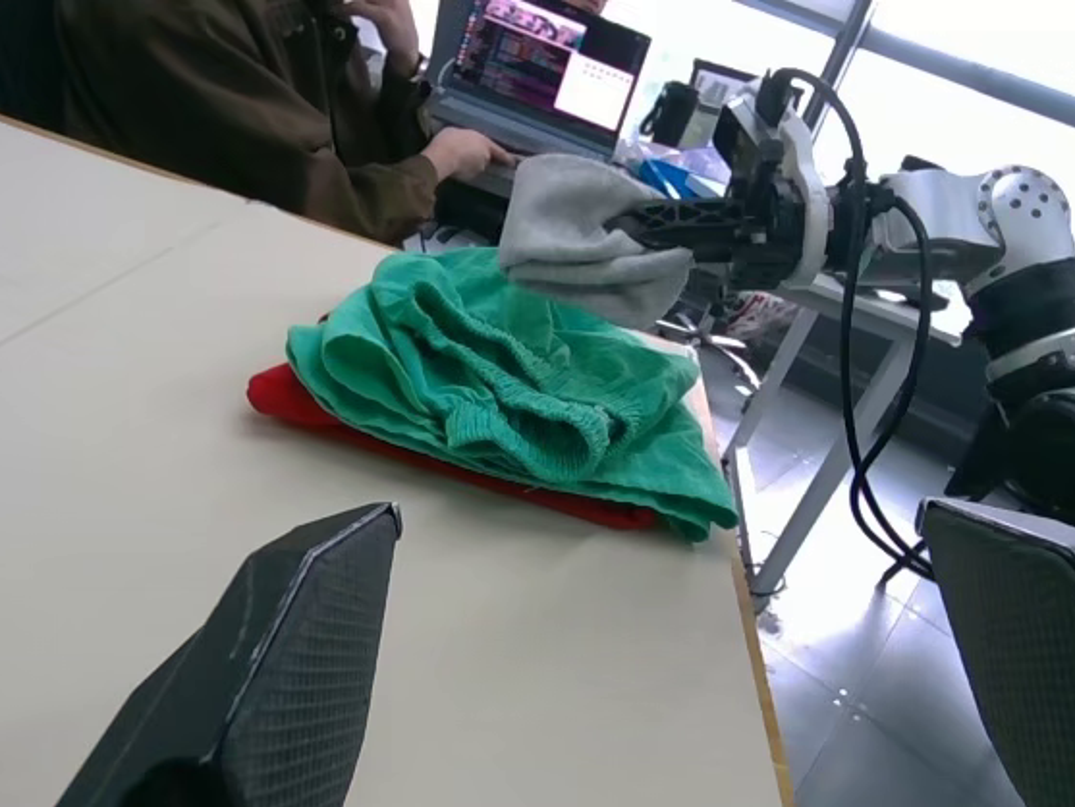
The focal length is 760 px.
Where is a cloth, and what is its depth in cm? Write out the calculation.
Location: (558, 250)
Edge pixels: (510, 203), (687, 275)
Apparent size = sqrt((687 - 510)**2 + (275 - 203)**2) = 191 px
True size ~ 11.2 cm
Distance from the camera = focal length * true size / apparent size = 760 * 11.2 / 191 = 44.6 cm
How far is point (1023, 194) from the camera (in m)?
0.382
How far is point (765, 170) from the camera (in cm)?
39.3
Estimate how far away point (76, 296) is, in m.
0.396
